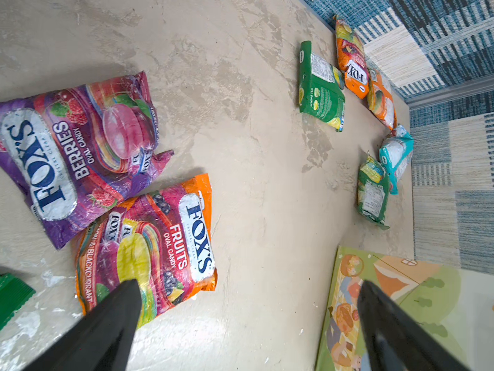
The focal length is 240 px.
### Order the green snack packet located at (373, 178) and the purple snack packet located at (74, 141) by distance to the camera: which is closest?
purple snack packet

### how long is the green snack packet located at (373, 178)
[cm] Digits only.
13.5

